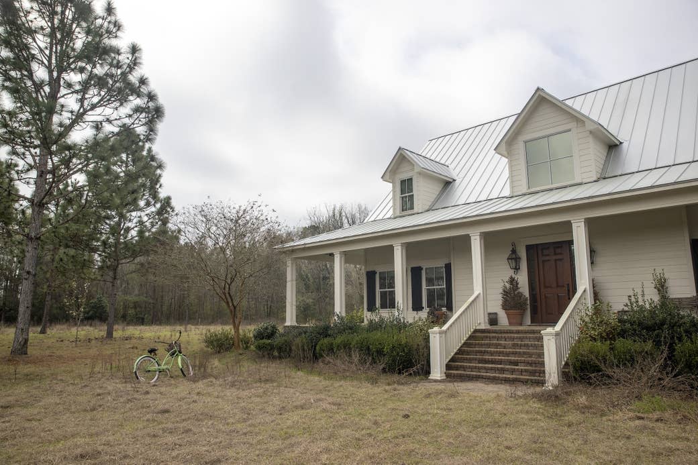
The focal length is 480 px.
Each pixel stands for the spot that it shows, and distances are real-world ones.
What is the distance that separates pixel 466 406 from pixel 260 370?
18.0ft

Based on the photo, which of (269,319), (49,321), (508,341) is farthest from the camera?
(269,319)

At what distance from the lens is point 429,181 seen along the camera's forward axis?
15.6m

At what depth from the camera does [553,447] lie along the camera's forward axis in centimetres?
494

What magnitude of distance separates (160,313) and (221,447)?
3061cm

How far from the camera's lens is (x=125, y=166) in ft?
59.4

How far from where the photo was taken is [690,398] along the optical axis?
262 inches

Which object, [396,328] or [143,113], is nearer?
[396,328]

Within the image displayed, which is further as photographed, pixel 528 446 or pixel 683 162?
pixel 683 162

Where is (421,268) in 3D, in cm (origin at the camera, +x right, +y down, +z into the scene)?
(227, 112, 1499)

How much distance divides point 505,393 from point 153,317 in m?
30.1

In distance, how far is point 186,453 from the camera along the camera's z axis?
500 cm

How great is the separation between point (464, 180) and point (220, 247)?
27.4ft

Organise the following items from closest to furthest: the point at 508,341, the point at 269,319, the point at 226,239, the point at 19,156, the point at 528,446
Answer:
the point at 528,446 → the point at 508,341 → the point at 19,156 → the point at 226,239 → the point at 269,319

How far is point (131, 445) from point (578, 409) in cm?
559

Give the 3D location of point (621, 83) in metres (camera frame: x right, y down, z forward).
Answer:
(8.37, -4.58, 14.66)

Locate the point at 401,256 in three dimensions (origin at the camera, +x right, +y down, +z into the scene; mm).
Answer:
(1462, 679, 13398)

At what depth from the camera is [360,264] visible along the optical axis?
17.7 meters

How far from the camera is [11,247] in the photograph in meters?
20.6

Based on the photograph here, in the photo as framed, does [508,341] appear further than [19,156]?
No

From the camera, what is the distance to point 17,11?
1297cm

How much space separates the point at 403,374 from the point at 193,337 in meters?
13.8

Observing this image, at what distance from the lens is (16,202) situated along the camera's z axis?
43.2ft
